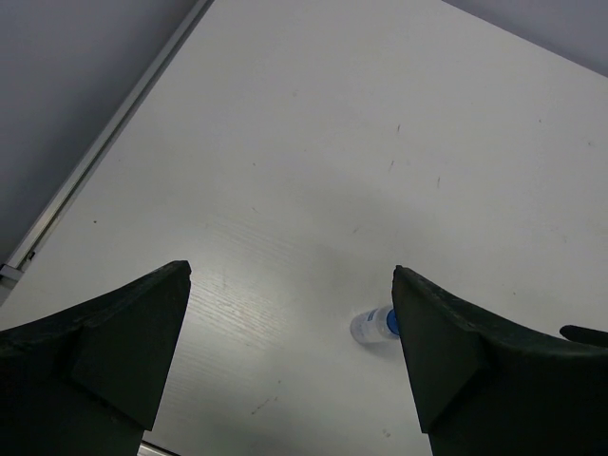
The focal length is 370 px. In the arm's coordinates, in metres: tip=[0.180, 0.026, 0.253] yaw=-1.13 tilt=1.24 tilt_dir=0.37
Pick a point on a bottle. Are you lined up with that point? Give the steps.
Bottle: pixel (372, 327)
Where the gripper would land if lowered straight down: (252, 329)
Gap right in the picture ≈ 0.102 m
Gap up in the picture ≈ -0.002 m
Picture right, in the arm's axes = (cos(yaw), sin(yaw)) = (cos(-1.13), sin(-1.13)) = (0.427, -0.904)
Picture up, in the arm's axes = (-sin(yaw), cos(yaw)) = (0.904, 0.427)
Move = gap right × picture right + gap up × picture up = 0.102 × (0.427, -0.904) + (-0.002) × (0.904, 0.427) = (0.042, -0.093) m
Target = tip + move = (0.180, 0.026) + (0.042, -0.093) = (0.222, -0.067) m
Distance to move = √(0.042² + (-0.093)²) = 0.102 m
Lined up (within 0.02 m)? 0.102 ≥ 0.02, so no
